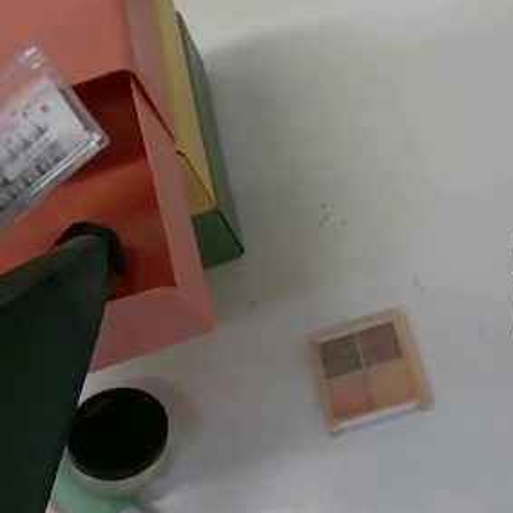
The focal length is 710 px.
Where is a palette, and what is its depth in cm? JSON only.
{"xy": [365, 359], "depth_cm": 46.7}
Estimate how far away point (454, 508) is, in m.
0.417
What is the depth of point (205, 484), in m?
0.449
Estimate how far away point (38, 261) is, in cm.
12.4
